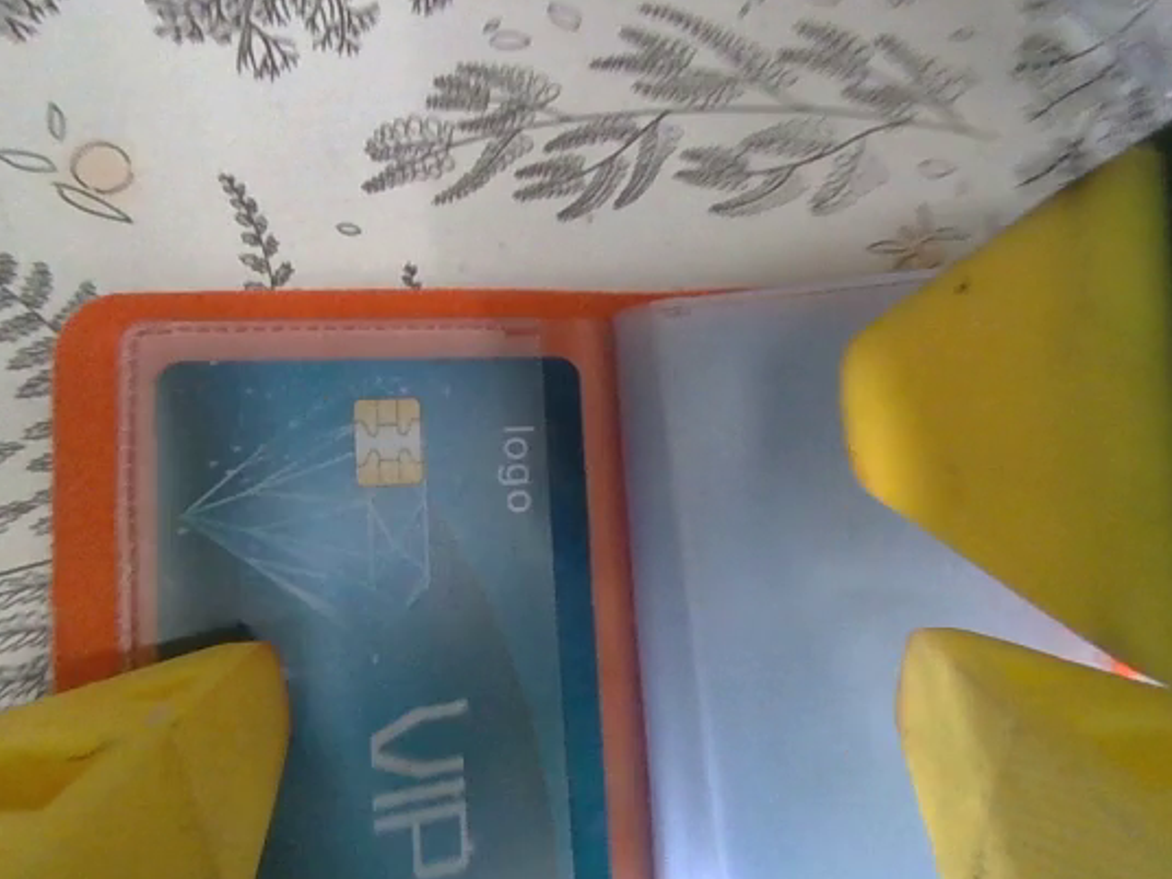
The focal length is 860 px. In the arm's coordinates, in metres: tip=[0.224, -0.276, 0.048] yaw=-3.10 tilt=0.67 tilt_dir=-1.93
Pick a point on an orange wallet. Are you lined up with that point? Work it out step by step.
Orange wallet: pixel (90, 475)
Spot straight below the gripper: (557, 656)
Error right in the image: about -0.055 m
Error up in the image: about 0.023 m
Image right, in the arm's axes = (cos(yaw), sin(yaw)) = (cos(-3.10), sin(-3.10)) = (-0.999, -0.042)
Image up, in the arm's axes = (-sin(yaw), cos(yaw)) = (0.042, -0.999)
Move = error right * image right + error up * image up = -0.055 * (-0.999, -0.042) + 0.023 * (0.042, -0.999) = (0.056, -0.021) m
Goal = tip + move = (0.224, -0.276) + (0.056, -0.021) = (0.280, -0.297) m
Distance to move = sqrt(0.056^2 + (-0.021)^2) = 0.060 m
Lined up (within 0.02 m)? 0.060 >= 0.02, so no
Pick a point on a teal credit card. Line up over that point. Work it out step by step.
Teal credit card: pixel (374, 565)
Spot straight below the gripper: (557, 656)
Error right in the image: about -0.023 m
Error up in the image: about 0.012 m
Image right, in the arm's axes = (cos(yaw), sin(yaw)) = (cos(-3.10), sin(-3.10)) = (-0.999, -0.042)
Image up, in the arm's axes = (-sin(yaw), cos(yaw)) = (0.042, -0.999)
Move = error right * image right + error up * image up = -0.023 * (-0.999, -0.042) + 0.012 * (0.042, -0.999) = (0.023, -0.011) m
Goal = tip + move = (0.224, -0.276) + (0.023, -0.011) = (0.247, -0.287) m
Distance to move = sqrt(0.023^2 + (-0.011)^2) = 0.025 m
Lined up before moving (within 0.02 m)? 0.025 >= 0.02, so no
